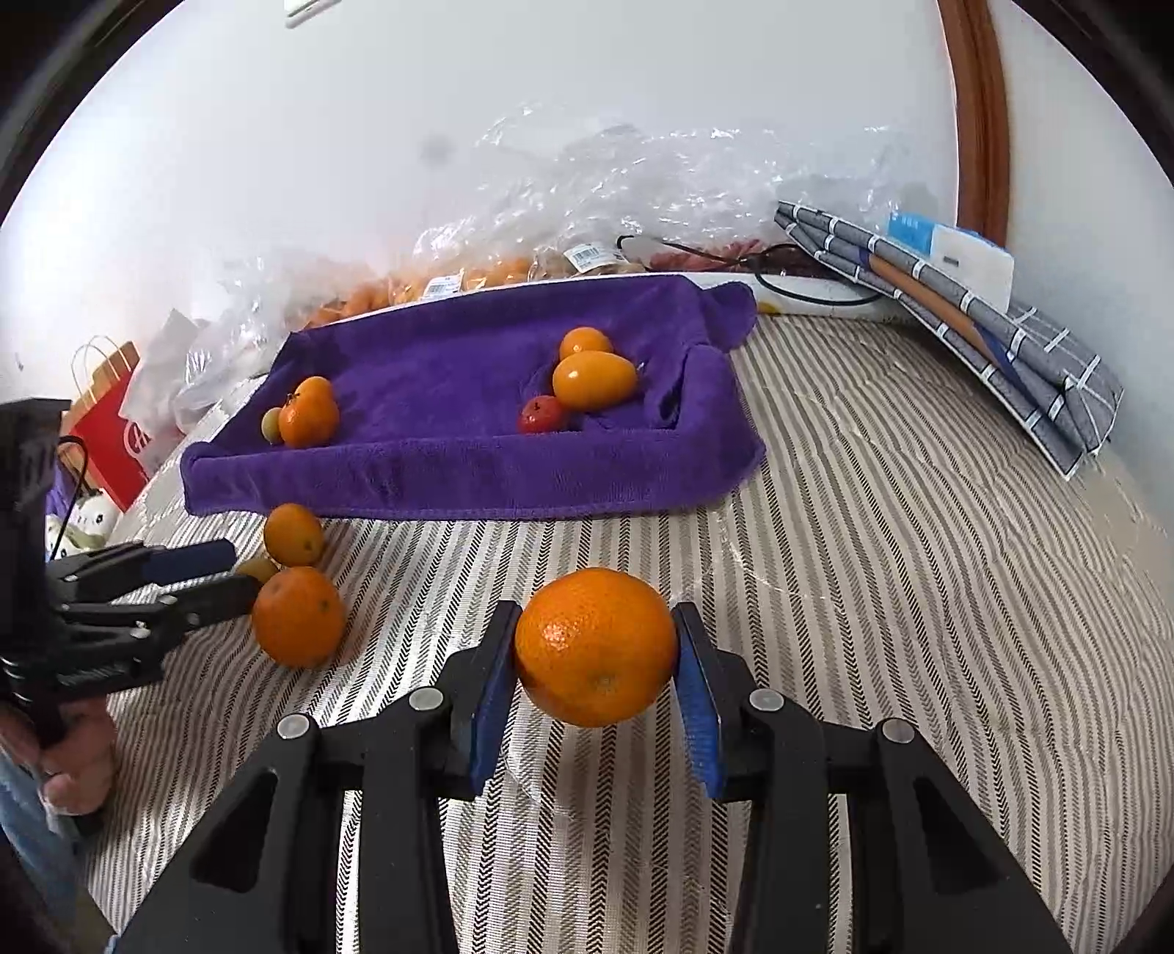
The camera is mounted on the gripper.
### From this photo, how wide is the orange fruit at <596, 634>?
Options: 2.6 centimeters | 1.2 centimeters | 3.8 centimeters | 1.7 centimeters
3.8 centimeters

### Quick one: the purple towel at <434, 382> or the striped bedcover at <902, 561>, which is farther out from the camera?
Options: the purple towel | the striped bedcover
the purple towel

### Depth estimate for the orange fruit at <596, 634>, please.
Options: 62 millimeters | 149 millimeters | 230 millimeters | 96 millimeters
96 millimeters

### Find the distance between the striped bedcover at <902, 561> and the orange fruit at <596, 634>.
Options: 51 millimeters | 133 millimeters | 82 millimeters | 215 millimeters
133 millimeters

